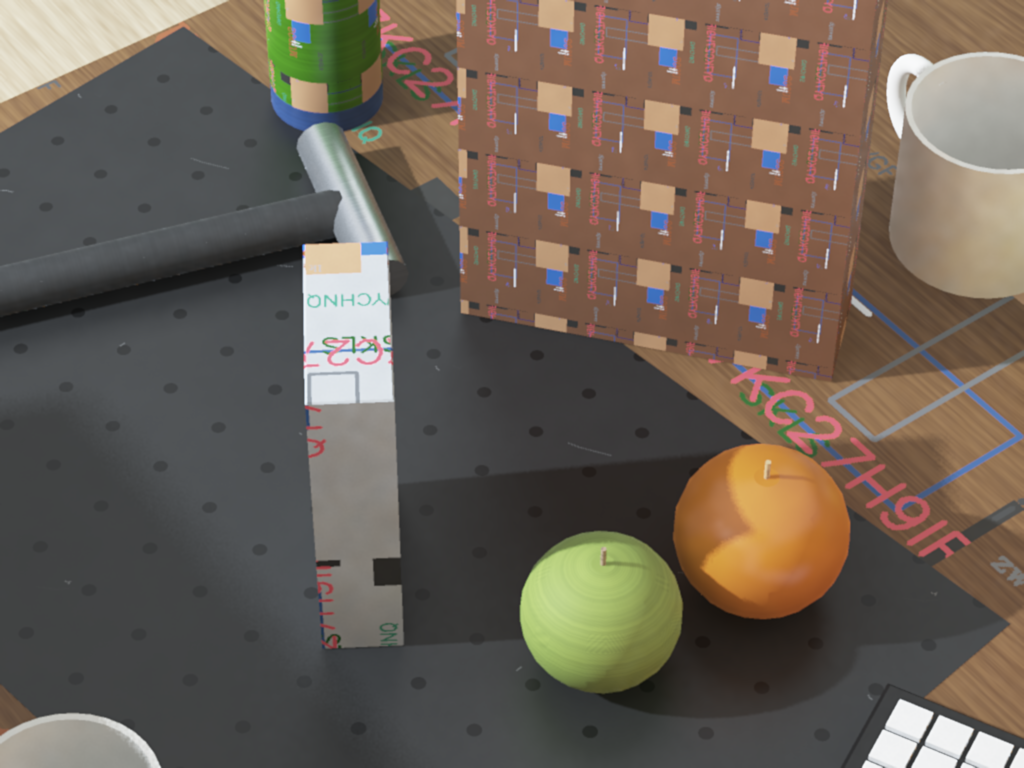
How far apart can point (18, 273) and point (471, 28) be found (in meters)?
0.282

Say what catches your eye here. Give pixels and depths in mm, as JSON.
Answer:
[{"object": "hammer", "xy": [218, 236], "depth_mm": 1519}]

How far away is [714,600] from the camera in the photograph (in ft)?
4.441

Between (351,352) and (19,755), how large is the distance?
21.8 cm

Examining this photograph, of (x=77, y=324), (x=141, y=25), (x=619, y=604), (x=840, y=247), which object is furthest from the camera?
(x=141, y=25)

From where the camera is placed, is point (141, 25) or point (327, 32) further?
point (141, 25)

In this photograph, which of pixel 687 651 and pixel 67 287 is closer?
pixel 687 651

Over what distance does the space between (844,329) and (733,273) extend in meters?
0.089

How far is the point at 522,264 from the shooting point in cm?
147.7

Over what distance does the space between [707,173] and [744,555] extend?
0.627ft

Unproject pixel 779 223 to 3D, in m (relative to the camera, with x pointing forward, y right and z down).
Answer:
(1.413, 0.127, -0.076)

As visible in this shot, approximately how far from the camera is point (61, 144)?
5.252ft

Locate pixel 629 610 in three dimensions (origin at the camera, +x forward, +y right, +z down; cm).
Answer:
(130.3, 5.1, 9.9)

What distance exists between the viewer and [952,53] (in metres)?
1.655

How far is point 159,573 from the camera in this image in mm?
1396

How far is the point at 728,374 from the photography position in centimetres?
148.5

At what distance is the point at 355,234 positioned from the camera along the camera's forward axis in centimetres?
151.8

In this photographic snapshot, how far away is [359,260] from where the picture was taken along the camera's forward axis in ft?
4.276
